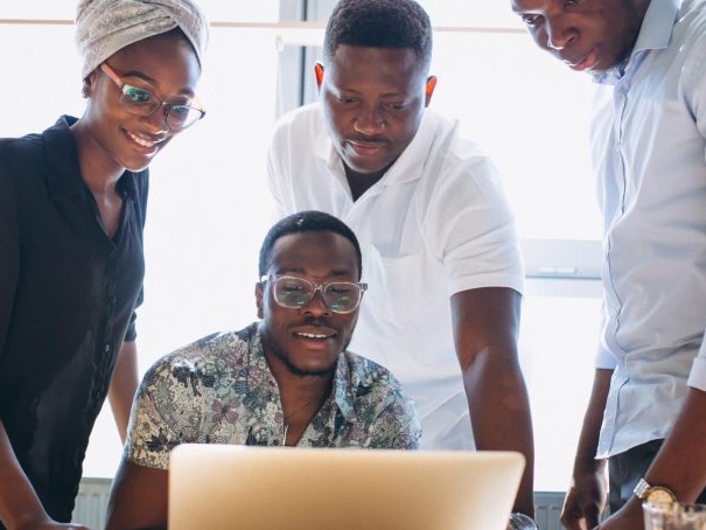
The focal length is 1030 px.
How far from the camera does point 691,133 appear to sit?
148cm

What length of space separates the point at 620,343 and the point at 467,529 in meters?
0.74

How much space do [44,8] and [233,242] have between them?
0.94 m

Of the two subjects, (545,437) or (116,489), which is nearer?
(116,489)

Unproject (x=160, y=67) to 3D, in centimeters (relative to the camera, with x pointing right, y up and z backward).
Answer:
(-33, 34, -177)

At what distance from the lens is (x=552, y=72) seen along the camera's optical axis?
10.2 ft

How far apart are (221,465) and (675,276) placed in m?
0.85

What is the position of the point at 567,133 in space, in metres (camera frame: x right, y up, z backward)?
(0.64, 0.39, -3.09)

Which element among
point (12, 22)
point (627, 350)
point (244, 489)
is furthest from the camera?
point (12, 22)

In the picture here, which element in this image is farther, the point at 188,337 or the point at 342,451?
the point at 188,337

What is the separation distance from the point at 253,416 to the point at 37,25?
1500mm

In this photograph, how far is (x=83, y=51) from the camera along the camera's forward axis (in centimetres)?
183

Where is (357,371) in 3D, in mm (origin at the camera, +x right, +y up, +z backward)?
(9, -198, -1912)

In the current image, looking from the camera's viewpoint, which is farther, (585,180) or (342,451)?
(585,180)

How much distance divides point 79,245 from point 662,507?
113 cm

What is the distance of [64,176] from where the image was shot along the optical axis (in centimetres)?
176

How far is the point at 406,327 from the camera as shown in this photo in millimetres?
2098

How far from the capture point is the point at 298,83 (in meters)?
3.11

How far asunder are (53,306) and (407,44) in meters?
0.78

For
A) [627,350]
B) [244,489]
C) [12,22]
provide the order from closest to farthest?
[244,489]
[627,350]
[12,22]

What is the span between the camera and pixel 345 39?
6.20 feet

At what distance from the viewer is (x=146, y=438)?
67.1 inches

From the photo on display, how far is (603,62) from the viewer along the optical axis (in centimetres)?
164
